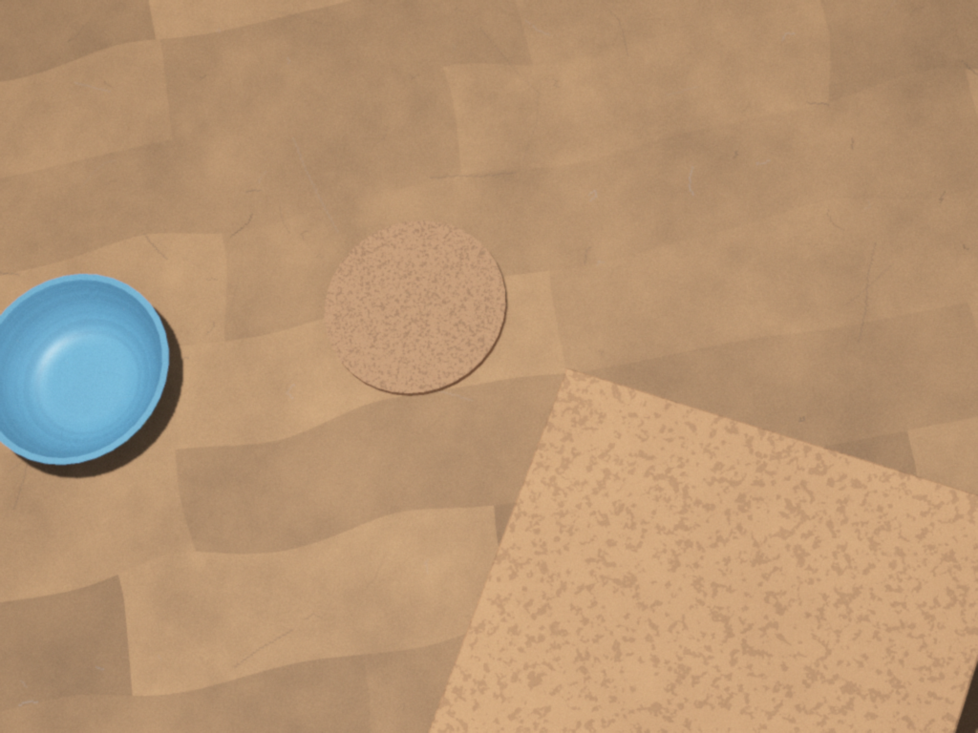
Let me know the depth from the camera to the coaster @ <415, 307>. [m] About 0.929 m.
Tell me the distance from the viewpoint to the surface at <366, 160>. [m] About 0.963 m.
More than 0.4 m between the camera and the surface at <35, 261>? Yes.
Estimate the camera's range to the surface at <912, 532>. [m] About 0.830 m.
